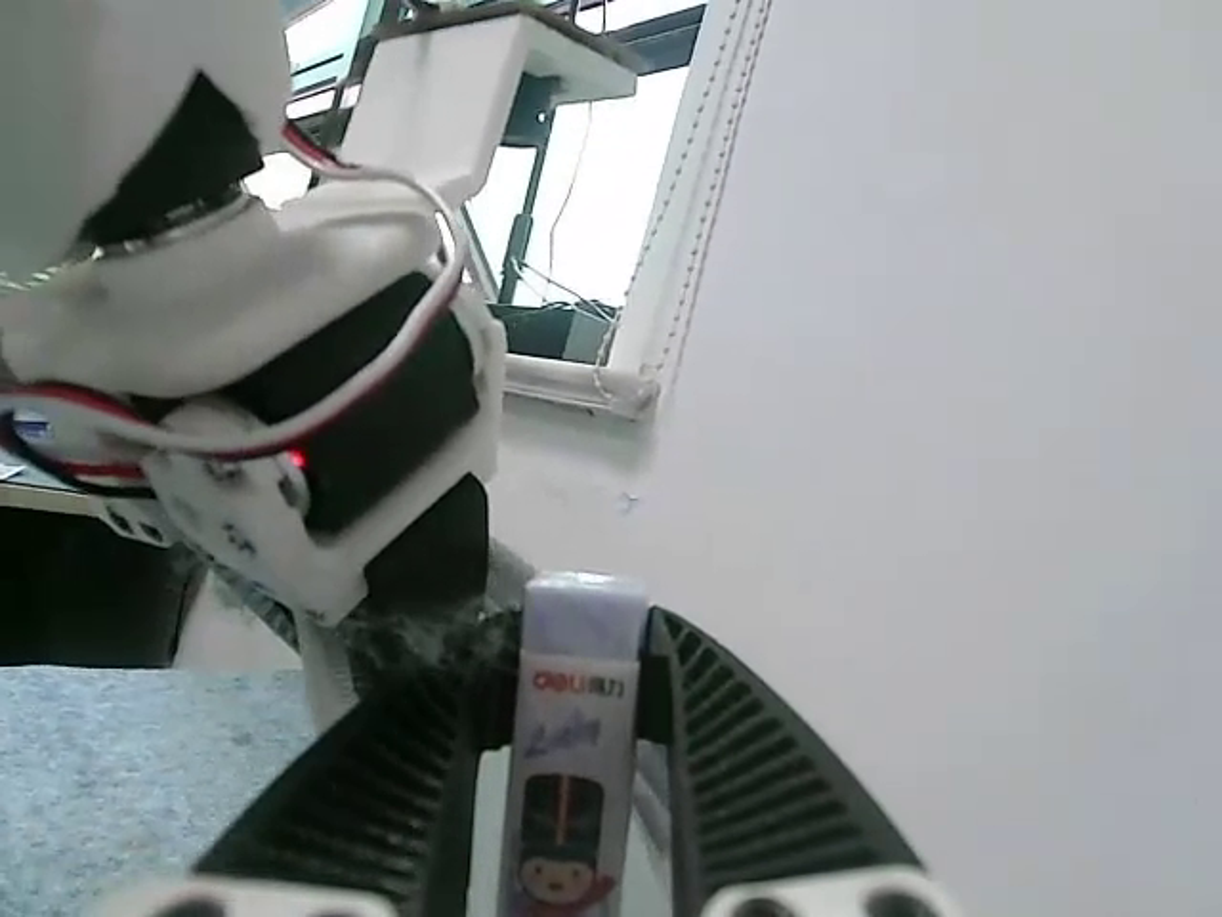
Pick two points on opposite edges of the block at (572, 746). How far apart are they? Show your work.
Physical size ~ 1.7 cm
Edge pixels: (512, 742), (634, 752)
Size in the image = sqrt((634 - 512)**2 + (752 - 742)**2) = 122 px
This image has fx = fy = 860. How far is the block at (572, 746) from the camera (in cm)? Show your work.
Depth = focal length * physical size / size in the image = 860 * 1.7 / 122 = 12.0 cm
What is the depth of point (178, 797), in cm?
42.5
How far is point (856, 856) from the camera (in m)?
0.082
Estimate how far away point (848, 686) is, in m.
0.523
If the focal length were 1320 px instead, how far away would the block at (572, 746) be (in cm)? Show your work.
Depth = focal length * physical size / size in the image = 1320 * 1.7 / 122 = 18.4 cm
